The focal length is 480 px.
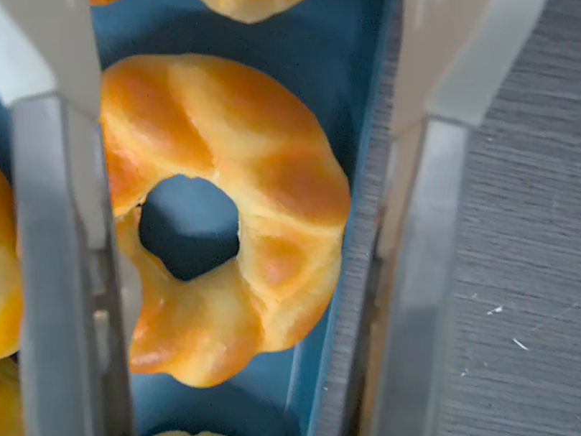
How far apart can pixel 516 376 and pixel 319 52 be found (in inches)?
5.66

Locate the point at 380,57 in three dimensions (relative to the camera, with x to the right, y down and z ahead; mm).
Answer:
(26, -46, 145)

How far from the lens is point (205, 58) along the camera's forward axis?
0.132m

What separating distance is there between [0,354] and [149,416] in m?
0.066

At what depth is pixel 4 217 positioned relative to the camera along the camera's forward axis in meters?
0.147

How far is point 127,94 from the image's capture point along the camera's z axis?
0.127 metres

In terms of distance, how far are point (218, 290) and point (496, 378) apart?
0.120 meters

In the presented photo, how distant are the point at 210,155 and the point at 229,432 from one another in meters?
0.120

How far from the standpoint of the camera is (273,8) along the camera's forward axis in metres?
0.110

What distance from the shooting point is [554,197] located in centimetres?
18.0

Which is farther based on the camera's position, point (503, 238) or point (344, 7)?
point (503, 238)

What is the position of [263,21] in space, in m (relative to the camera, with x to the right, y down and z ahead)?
(-0.009, -0.057, 0.145)

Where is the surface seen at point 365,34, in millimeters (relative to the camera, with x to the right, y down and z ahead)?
(22, -53, 147)

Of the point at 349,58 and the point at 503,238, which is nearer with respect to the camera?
the point at 349,58

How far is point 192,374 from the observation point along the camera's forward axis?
0.537ft

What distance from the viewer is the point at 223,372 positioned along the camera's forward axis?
0.165m

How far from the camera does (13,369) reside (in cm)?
17.9

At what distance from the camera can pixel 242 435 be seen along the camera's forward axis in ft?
0.680

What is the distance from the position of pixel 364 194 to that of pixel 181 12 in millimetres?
86

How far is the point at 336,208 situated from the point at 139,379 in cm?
10.7
